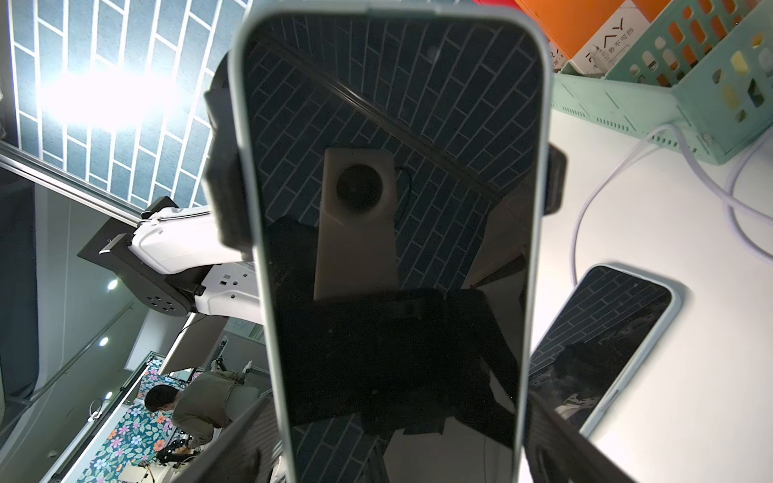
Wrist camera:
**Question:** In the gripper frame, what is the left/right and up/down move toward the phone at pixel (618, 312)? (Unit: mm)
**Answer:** 198 right, 63 down

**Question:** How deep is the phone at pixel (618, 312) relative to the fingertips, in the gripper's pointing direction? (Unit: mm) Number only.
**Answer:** 125

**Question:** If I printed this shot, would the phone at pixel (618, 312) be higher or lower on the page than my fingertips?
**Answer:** higher

